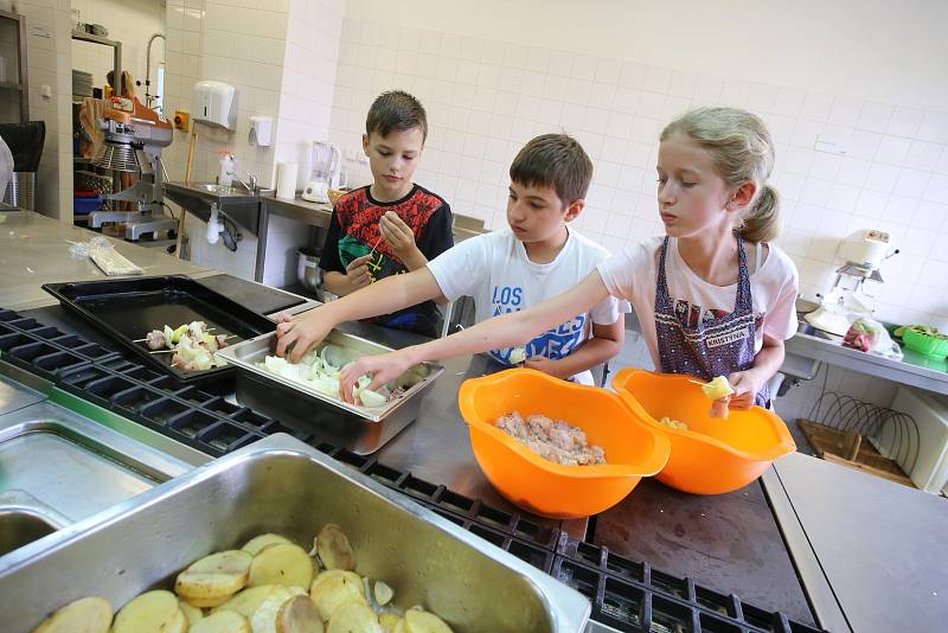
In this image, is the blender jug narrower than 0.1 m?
no
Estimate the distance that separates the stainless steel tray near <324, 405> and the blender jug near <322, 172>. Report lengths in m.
Just about 3.10 m.
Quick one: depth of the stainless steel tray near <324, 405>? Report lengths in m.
Roughly 0.99 m.
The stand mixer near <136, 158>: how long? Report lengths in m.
It's about 0.78 m long.
